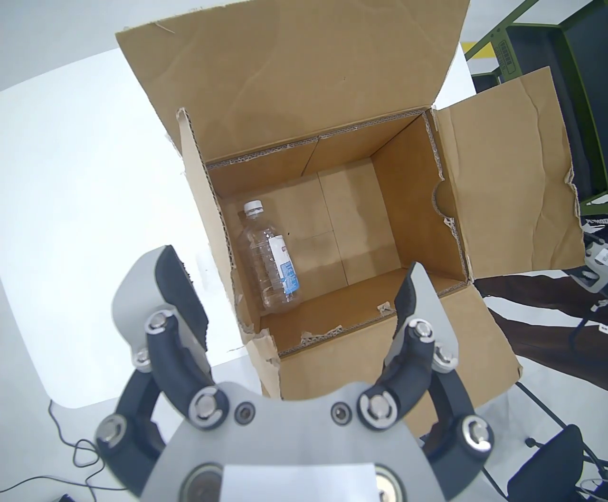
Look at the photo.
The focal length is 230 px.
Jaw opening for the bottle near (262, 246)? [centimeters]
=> 6.5 cm
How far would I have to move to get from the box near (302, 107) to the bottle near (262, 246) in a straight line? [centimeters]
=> 19.5 cm
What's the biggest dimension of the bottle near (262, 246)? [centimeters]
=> 18.7 cm
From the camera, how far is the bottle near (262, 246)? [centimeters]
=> 35.2 cm
